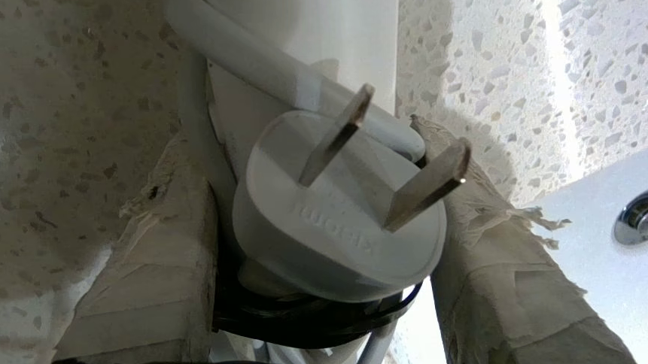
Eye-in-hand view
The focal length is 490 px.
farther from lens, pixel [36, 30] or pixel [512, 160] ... pixel [512, 160]
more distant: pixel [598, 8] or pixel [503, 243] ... pixel [598, 8]
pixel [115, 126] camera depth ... 12.7 cm
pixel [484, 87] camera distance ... 14.8 cm
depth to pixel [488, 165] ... 16.5 cm
